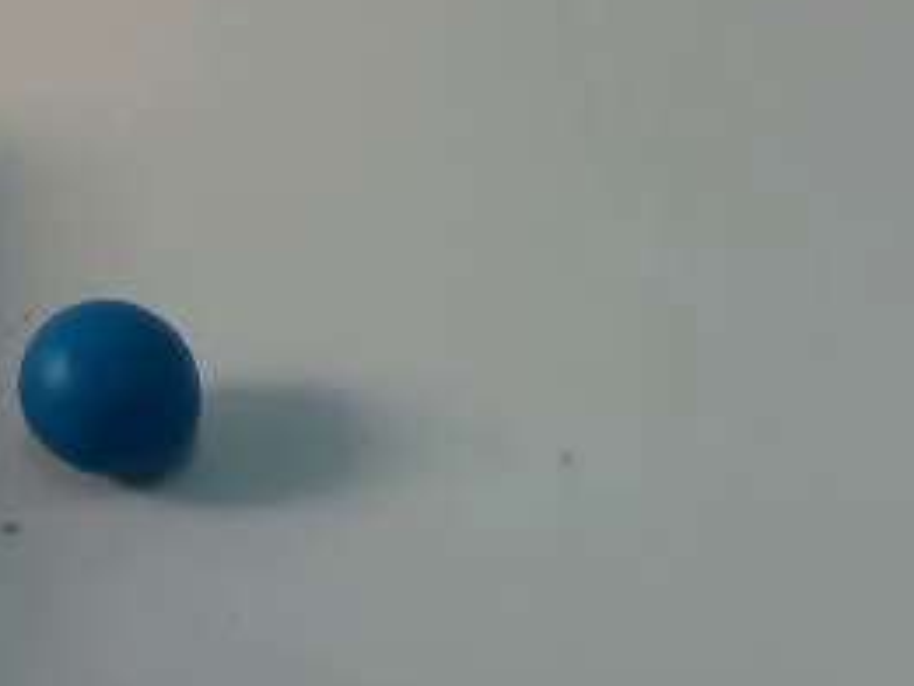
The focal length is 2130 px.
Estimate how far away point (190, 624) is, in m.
0.492
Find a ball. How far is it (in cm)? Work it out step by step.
Pixel: (110, 383)
Edge pixels: (19, 393), (201, 393)
Apparent span = 201 - 19 = 182 px
Physical span: about 4.2 cm
Depth = focal length * physical span / apparent span = 2130 * 4.2 / 182 = 49.2 cm
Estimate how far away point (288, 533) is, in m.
0.508
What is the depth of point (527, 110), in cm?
61.1
